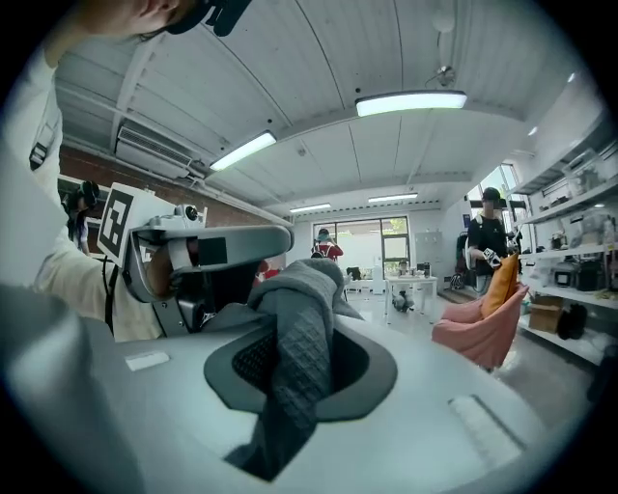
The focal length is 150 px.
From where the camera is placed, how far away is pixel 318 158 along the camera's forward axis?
242.2cm

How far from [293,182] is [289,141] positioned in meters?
1.493

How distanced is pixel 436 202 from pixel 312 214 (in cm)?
441.9

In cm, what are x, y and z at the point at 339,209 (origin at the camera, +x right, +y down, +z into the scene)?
(113.4, -121.4, 508.5)

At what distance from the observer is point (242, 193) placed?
3698 millimetres

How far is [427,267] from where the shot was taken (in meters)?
1.924

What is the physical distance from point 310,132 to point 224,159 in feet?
4.152

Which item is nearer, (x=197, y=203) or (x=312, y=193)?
(x=197, y=203)

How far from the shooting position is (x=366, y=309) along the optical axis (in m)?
2.899

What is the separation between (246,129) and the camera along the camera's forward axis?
167.5 centimetres

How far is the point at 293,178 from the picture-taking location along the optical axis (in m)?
3.076

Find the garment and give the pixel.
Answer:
(294, 358)

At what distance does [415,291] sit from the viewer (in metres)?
3.435

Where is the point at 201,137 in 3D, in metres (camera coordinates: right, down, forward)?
(-1.622, -1.624, 1.637)

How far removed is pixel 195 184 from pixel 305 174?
231.9 cm

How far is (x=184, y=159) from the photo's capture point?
1821 millimetres

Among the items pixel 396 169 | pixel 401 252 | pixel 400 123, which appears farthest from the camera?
pixel 401 252

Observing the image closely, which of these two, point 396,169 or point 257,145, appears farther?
point 396,169
